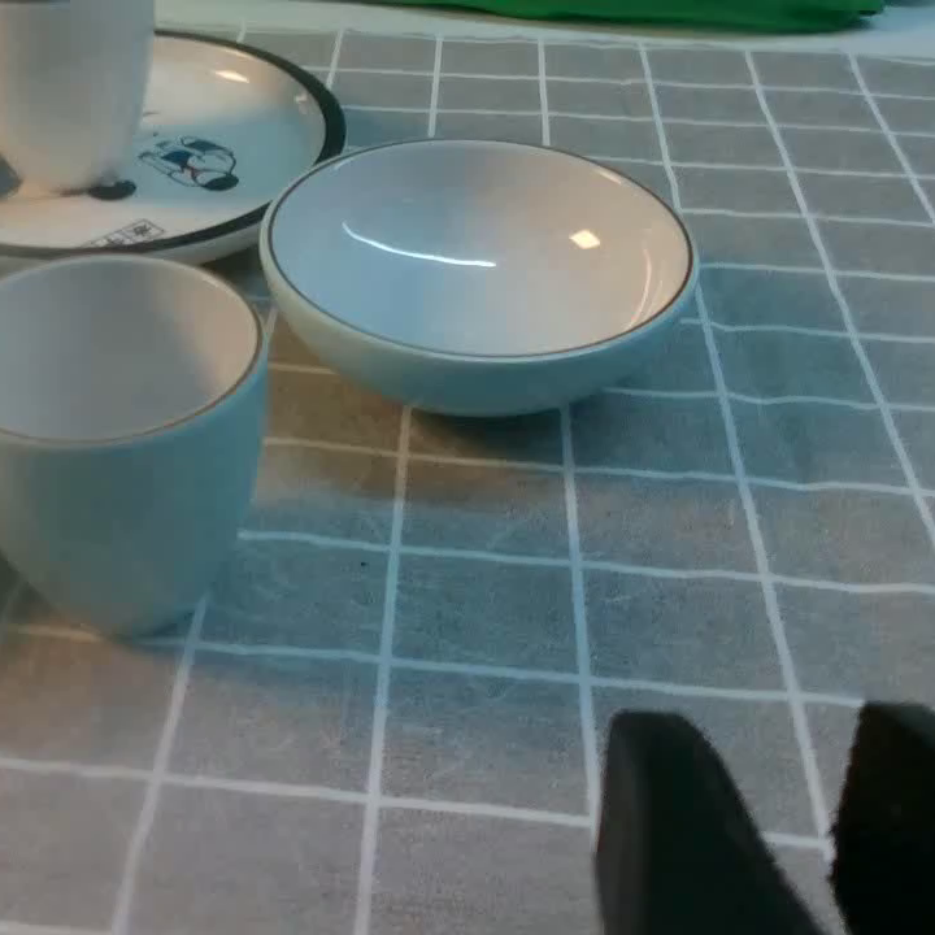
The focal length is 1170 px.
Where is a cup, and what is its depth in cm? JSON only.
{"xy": [99, 443], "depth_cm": 22.9}
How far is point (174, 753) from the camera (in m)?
0.262
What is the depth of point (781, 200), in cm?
44.1
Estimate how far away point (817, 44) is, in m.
0.544
